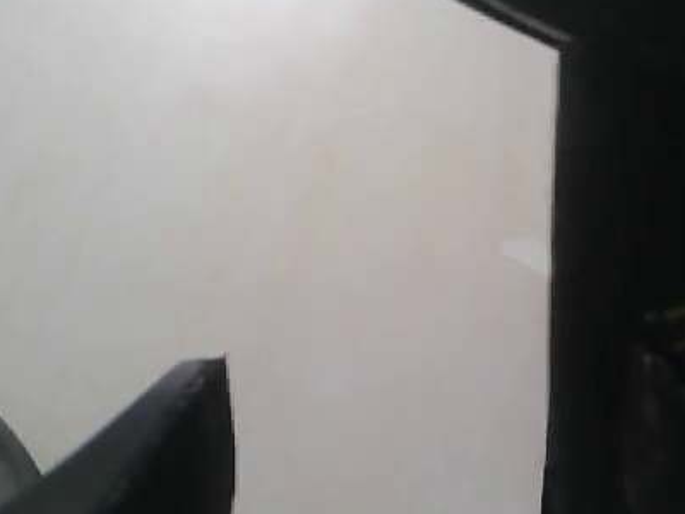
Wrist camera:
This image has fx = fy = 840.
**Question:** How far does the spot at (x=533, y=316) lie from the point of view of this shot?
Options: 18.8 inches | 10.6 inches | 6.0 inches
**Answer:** 18.8 inches

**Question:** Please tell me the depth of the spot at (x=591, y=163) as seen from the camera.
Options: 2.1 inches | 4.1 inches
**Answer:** 4.1 inches

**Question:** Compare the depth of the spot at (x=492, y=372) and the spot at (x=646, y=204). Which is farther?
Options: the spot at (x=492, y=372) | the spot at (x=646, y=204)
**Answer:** the spot at (x=492, y=372)

